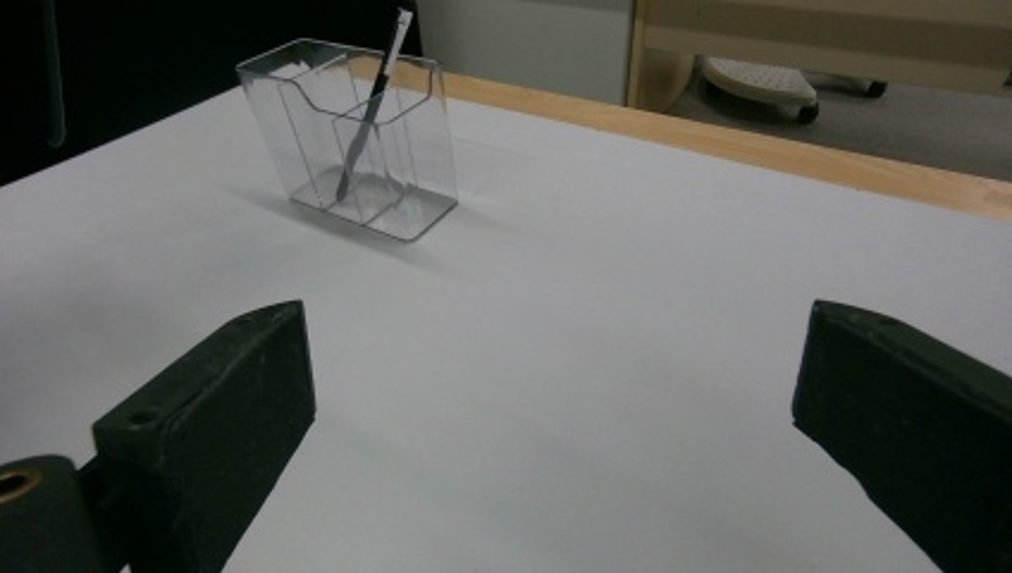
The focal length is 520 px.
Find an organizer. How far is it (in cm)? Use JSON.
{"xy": [406, 180], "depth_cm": 32.3}
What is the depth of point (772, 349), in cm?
26.5
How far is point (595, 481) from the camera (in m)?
0.220
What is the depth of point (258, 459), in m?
0.074
